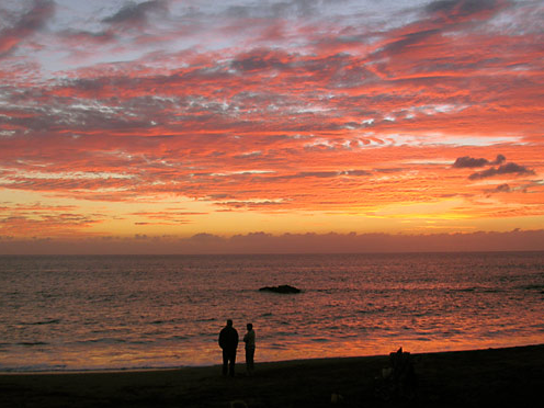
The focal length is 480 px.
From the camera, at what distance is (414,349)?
88.6 ft

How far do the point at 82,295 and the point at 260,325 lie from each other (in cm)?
3778

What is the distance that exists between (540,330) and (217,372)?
24401 mm

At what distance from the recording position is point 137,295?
217 ft

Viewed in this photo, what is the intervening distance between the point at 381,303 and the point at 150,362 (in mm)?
37065

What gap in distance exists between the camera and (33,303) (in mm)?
54360

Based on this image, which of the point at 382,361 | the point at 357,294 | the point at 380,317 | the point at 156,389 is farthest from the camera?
the point at 357,294

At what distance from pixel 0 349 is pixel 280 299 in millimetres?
37578

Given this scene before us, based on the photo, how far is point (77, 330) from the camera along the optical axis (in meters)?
34.7

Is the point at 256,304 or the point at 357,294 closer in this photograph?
the point at 256,304

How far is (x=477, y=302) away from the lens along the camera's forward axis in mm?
54685

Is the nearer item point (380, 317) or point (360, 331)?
point (360, 331)

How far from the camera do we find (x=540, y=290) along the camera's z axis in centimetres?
7054

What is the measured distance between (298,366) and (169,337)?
14.9m

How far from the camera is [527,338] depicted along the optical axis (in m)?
29.8

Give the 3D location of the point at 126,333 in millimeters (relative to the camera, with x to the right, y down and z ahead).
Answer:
(-10215, 9145, 33090)

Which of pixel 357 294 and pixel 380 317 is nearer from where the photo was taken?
pixel 380 317

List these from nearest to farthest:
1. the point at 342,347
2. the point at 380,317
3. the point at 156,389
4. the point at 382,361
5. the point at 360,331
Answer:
1. the point at 156,389
2. the point at 382,361
3. the point at 342,347
4. the point at 360,331
5. the point at 380,317

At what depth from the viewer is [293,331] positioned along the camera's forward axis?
33.9 meters

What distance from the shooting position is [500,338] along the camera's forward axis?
1184 inches

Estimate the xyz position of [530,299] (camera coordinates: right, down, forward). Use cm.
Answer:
(2951, 1101, 5605)

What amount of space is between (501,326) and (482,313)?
897cm

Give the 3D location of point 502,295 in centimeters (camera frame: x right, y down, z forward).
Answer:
(2992, 1192, 6342)
